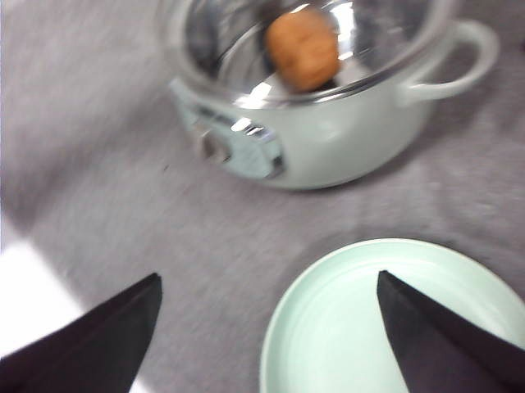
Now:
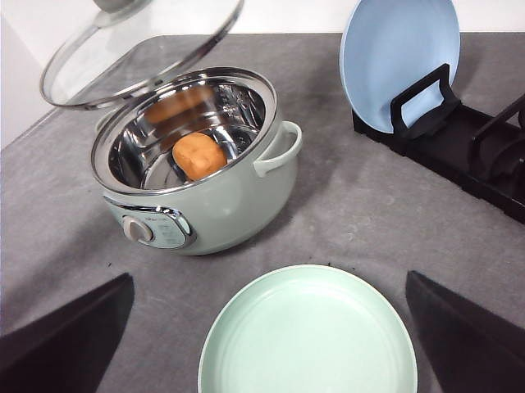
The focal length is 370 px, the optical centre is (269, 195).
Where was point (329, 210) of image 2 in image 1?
[465, 165]
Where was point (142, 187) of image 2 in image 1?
[217, 76]
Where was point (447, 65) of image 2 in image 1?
out of view
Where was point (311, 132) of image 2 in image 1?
hidden
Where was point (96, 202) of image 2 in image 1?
[155, 78]
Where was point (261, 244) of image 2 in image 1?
[359, 190]
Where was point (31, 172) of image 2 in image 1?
[80, 22]
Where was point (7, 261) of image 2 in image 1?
[48, 132]
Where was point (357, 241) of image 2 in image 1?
[499, 221]
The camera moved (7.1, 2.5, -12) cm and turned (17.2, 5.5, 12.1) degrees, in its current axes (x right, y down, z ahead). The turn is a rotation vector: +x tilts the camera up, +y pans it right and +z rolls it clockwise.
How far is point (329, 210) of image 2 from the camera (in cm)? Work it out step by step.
Match in image 1: (465, 165)
Lens distortion: small
Corrected for the turn = (465, 165) rotated by (-17.2, -5.5, -12.1) degrees = (424, 240)
Disparity in x = 424 - 329 = 95 px
Pixels from centre = 424 - 269 = 155 px
Depth = (focal length · move right - pixels from centre · move ahead) / disparity = (370 · 7.1 - 155 · (-12)) / 95 = (2627 - (-1860)) / 95 = 4487 / 95 = 47.2 cm
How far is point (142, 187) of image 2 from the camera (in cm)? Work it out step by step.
Match in image 1: (217, 76)
Lens distortion: small
Corrected for the turn = (217, 76) rotated by (-17.2, -5.5, -12.1) degrees = (171, 206)
Disparity in x = 171 - 142 = 29 px
Pixels from centre = 171 - 269 = -98 px
Depth = (focal length · move right - pixels from centre · move ahead) / disparity = (370 · 7.1 - (-98) · (-12)) / 29 = (2627 - 1176) / 29 = 1451 / 29 = 50.0 cm
